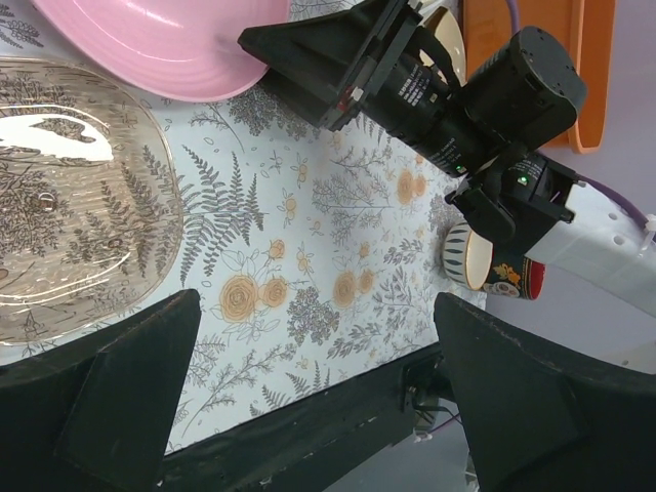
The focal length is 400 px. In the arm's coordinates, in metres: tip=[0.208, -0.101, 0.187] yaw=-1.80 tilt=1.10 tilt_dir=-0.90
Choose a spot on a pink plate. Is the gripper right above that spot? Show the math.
Pink plate: pixel (174, 48)
Going straight down, the gripper lands at: (113, 259)
Offset right in the image ≈ 0.047 m
Offset up in the image ≈ 0.142 m
Image right, in the arm's axes = (cos(yaw), sin(yaw)) = (cos(-1.80), sin(-1.80)) = (-0.227, -0.974)
Image up, in the arm's axes = (-sin(yaw), cos(yaw)) = (0.974, -0.227)
Move = offset right × image right + offset up × image up = 0.047 × (-0.227, -0.974) + 0.142 × (0.974, -0.227) = (0.128, -0.078) m
New position = tip + move = (0.208, -0.101) + (0.128, -0.078) = (0.336, -0.179) m
Length of the move = √(0.128² + (-0.078)²) = 0.150 m
Lined up (within 0.02 m)? 0.150 ≥ 0.02, so no
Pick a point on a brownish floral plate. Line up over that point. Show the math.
Brownish floral plate: pixel (92, 207)
Going straight down, the gripper lands at: (113, 259)
Offset right in the image ≈ -0.011 m
Offset up in the image ≈ 0.033 m
Image right, in the arm's axes = (cos(yaw), sin(yaw)) = (cos(-1.80), sin(-1.80)) = (-0.227, -0.974)
Image up, in the arm's axes = (-sin(yaw), cos(yaw)) = (0.974, -0.227)
Move = offset right × image right + offset up × image up = -0.011 × (-0.227, -0.974) + 0.033 × (0.974, -0.227) = (0.035, 0.003) m
New position = tip + move = (0.208, -0.101) + (0.035, 0.003) = (0.243, -0.098) m
Length of the move = √(0.035² + 0.003²) = 0.035 m
Lined up already (within 0.02 m)? 0.035 ≥ 0.02, so no
